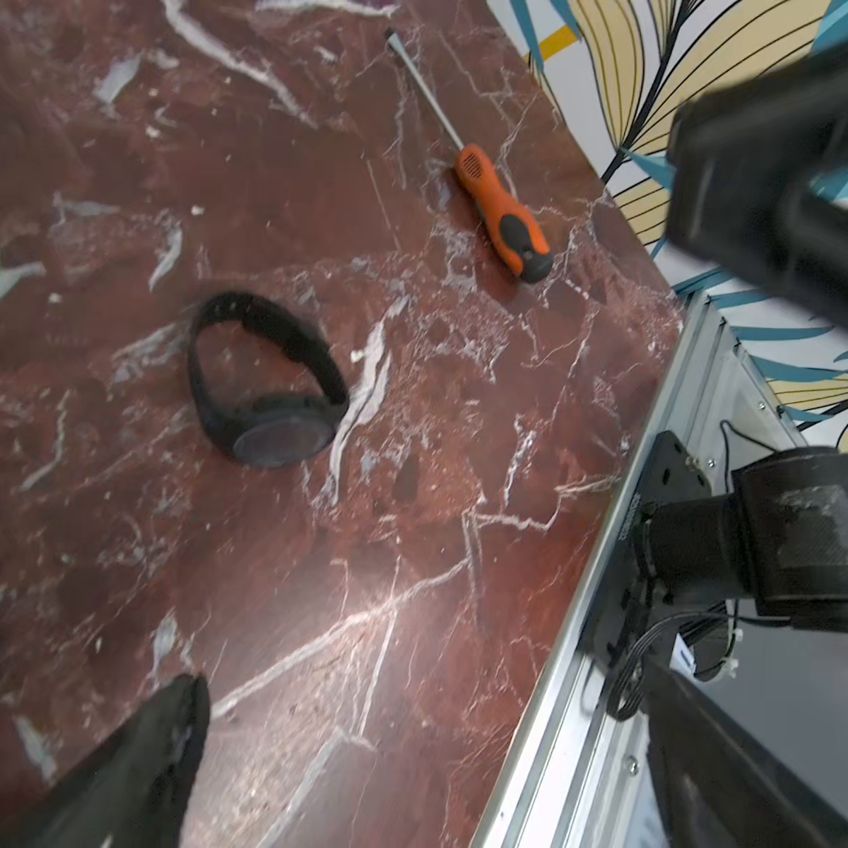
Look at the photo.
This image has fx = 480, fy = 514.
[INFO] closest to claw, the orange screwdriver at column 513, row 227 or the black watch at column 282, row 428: the black watch
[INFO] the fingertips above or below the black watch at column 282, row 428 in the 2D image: below
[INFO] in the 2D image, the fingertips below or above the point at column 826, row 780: above
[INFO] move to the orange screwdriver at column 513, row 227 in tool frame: right 2.4 inches, up 2.0 inches, forward 11.4 inches
